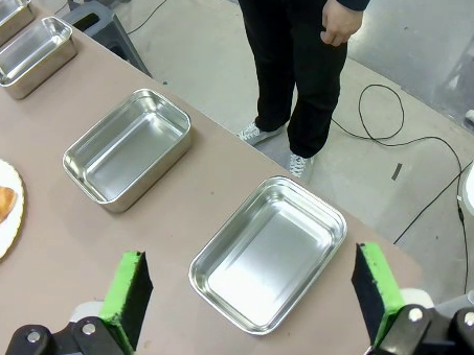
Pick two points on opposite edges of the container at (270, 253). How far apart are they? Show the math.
Real size ≈ 13.1 cm
Opposite edges: (228, 220), (309, 286)
Size in the image = √((309 − 228)² + (286 − 220)²) = 104 px
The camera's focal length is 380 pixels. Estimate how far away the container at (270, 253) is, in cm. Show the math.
Distance from the camera = focal length × real size / size in the image = 380 × 13.1 / 104 = 47.9 cm
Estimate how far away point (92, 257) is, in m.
0.505
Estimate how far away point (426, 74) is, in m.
1.775
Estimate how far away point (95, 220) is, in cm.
53.5
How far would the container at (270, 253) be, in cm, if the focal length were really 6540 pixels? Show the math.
Distance from the camera = focal length × real size / size in the image = 6540 × 13.1 / 104 = 823.8 cm
